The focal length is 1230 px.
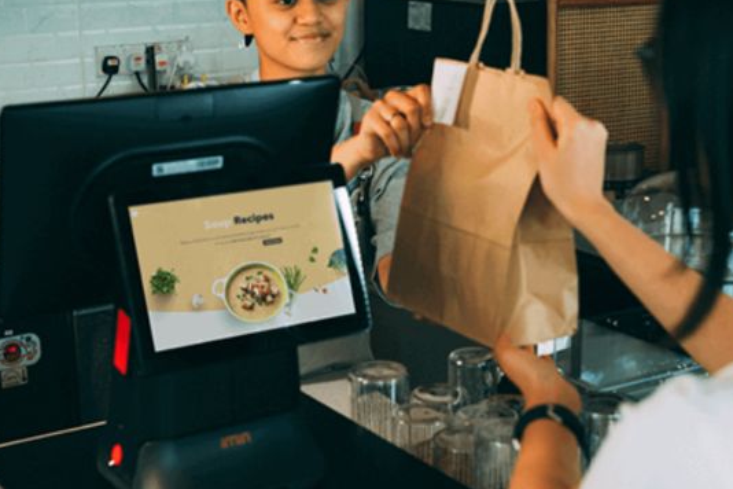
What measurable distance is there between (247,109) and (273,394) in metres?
0.32

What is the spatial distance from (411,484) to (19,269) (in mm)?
487

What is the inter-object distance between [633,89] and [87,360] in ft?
6.80

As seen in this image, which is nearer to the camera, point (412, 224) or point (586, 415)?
point (586, 415)

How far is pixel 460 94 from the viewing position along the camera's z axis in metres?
1.62

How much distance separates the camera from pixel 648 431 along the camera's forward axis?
990mm

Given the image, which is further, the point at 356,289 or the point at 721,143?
the point at 356,289

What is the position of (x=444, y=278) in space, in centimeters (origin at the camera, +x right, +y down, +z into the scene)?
(10, 5, 166)

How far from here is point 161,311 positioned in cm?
126

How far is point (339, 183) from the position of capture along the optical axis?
1359 mm

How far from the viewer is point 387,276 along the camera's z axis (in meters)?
1.76

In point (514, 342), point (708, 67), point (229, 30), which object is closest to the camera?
point (708, 67)

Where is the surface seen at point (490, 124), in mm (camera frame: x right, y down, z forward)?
(160, -155, 1589)

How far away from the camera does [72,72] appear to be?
146 inches

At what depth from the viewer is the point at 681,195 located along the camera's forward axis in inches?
45.0

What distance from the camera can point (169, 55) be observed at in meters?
3.82

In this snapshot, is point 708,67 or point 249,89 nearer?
point 708,67

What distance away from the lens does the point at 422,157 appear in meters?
1.69

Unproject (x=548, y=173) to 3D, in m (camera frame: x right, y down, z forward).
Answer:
(0.21, -0.08, 1.44)

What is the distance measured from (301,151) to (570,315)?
16.3 inches

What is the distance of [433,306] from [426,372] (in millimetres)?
1230

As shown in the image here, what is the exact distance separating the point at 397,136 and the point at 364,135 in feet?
0.29

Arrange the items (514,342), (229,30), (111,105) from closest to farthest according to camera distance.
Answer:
(111,105)
(514,342)
(229,30)
